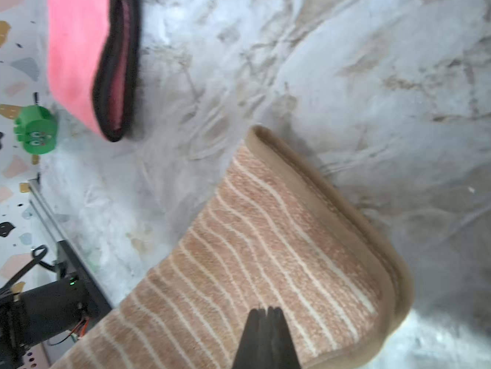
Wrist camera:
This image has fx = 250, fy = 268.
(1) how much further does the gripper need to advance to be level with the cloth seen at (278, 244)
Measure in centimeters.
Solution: 4.3 centimetres
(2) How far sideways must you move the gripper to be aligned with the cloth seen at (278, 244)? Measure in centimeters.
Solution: right 0.5 centimetres
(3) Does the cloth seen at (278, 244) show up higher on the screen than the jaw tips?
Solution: yes
